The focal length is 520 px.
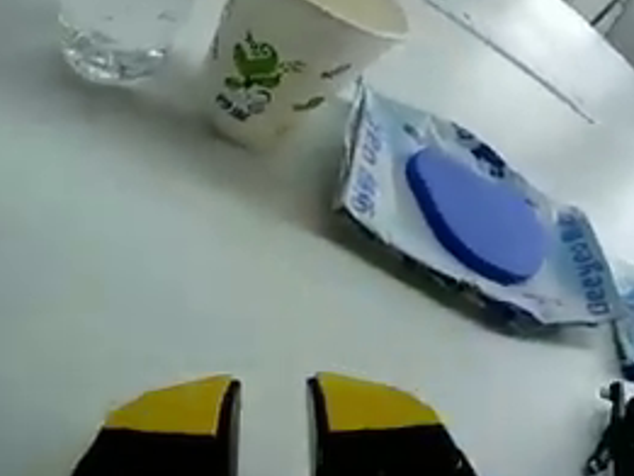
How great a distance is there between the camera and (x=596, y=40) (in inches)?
37.92

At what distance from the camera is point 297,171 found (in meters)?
0.24

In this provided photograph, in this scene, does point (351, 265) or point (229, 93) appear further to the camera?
point (351, 265)

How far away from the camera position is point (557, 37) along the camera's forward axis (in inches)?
28.09

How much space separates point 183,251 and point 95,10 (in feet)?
0.32

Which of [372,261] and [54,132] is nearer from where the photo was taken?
[54,132]

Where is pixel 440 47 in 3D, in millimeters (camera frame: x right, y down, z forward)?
(110, -161, 414)

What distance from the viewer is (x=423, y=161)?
10.89 inches

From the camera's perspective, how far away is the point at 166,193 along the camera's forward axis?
0.19 metres

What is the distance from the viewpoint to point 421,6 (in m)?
0.45

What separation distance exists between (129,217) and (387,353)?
0.380ft

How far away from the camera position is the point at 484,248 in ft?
0.87

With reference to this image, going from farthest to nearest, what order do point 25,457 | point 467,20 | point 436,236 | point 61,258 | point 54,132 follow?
point 467,20 → point 436,236 → point 54,132 → point 61,258 → point 25,457

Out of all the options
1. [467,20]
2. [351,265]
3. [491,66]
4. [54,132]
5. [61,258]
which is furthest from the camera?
[467,20]

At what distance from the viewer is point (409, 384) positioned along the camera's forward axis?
0.21 m

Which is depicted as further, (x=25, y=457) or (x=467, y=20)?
(x=467, y=20)

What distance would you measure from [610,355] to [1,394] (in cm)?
34.7

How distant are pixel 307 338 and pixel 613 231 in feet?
1.17

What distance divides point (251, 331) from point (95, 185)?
0.08 metres

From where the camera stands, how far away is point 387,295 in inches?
8.94

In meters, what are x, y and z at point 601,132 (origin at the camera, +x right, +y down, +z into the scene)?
(0.359, -0.118, 0.565)

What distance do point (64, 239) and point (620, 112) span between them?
0.80 m

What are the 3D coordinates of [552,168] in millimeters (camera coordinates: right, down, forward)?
(204, -53, 407)
